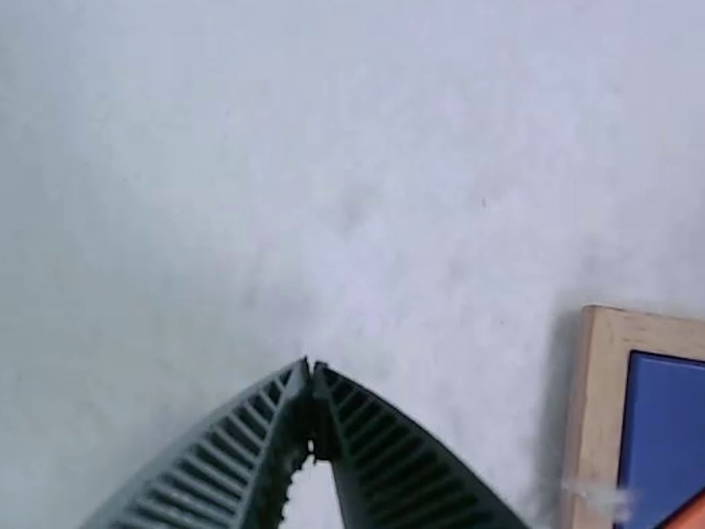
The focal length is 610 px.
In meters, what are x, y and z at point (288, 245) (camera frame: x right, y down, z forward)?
(-0.016, -0.005, 0.155)

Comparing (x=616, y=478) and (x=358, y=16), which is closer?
(x=616, y=478)

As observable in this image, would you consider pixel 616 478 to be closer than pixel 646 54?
Yes

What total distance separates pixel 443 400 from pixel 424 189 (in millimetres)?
54

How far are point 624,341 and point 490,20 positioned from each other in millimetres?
89

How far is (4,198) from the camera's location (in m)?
0.16

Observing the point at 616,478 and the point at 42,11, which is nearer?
the point at 616,478

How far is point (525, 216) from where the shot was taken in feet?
0.51

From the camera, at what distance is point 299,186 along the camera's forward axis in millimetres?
157

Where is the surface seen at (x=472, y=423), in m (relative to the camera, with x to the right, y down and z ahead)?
(0.030, 0.039, 0.151)

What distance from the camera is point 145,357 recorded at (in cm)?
15.2

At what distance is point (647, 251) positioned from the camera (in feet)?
0.51

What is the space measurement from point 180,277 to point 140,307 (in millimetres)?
12

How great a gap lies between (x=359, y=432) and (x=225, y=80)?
4.05 inches

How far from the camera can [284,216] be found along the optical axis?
156 mm

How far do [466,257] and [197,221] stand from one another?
70 millimetres

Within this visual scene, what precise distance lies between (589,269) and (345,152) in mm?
69

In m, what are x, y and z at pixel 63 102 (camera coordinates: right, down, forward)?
(-0.075, -0.042, 0.159)

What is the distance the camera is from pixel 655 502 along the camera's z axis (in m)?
0.14

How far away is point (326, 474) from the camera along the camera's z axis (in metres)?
0.15

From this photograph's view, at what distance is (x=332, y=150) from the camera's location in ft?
0.52
